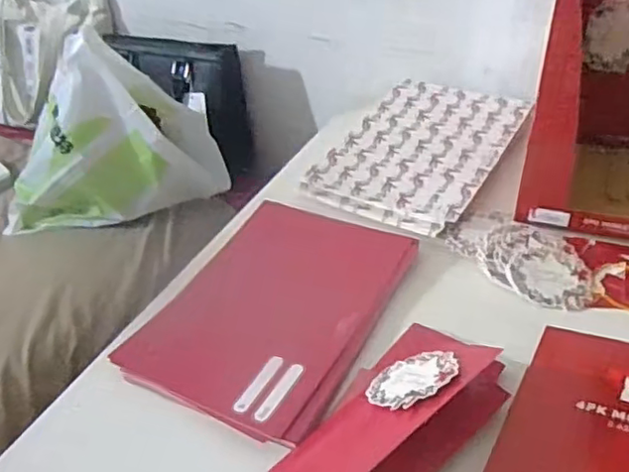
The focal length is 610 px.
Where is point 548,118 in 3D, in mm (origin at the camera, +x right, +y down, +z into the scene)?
(205, -100, 581)

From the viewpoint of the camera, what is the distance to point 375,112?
811mm

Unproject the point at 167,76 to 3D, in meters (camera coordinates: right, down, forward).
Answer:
(-0.237, -0.247, 1.003)

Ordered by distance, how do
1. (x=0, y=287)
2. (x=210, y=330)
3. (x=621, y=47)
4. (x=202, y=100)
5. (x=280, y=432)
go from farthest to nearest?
(x=202, y=100) > (x=0, y=287) > (x=621, y=47) > (x=210, y=330) > (x=280, y=432)

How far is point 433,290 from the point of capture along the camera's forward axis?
0.571m

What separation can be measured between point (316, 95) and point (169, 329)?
56.8 cm

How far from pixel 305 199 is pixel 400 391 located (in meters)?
0.294

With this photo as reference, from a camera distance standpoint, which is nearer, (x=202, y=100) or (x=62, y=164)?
(x=62, y=164)

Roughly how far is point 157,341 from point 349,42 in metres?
0.592

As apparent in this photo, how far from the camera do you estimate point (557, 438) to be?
43.4 centimetres

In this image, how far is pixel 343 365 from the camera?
1.664 ft

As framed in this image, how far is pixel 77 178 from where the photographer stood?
834mm

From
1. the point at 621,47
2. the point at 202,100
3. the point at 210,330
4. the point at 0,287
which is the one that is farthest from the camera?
the point at 202,100

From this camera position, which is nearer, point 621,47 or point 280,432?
point 280,432

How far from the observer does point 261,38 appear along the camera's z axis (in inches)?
39.26

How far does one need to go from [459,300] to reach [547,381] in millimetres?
111

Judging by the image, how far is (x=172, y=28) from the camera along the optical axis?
1.072 meters

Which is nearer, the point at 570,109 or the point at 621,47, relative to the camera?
the point at 570,109

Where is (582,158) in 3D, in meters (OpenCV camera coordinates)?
(0.294, -0.081, 0.722)

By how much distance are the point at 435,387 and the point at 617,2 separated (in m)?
0.471

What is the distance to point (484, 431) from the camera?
1.461ft

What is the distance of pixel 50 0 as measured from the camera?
121.7 centimetres

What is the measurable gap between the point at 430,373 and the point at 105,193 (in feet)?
1.957
